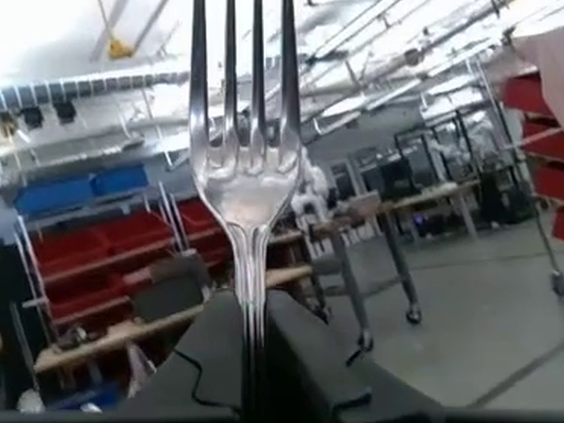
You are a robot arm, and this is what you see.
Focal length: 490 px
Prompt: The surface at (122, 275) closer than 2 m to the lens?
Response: no

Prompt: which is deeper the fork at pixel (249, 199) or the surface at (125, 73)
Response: surface at (125, 73)

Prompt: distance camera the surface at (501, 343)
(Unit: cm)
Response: 302.3

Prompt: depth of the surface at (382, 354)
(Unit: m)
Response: 3.381

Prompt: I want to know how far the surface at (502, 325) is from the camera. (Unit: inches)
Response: 130.9

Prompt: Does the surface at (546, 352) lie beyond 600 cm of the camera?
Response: no

